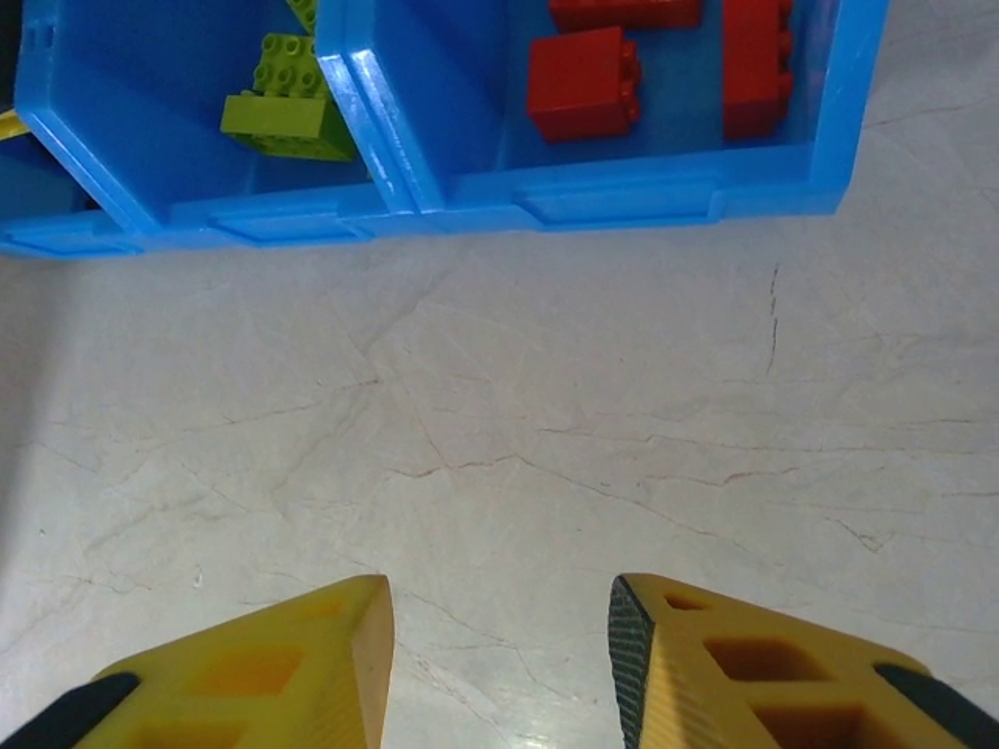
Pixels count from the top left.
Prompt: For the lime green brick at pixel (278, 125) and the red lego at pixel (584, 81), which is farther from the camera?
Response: lime green brick

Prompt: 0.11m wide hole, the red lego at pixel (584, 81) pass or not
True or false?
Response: true

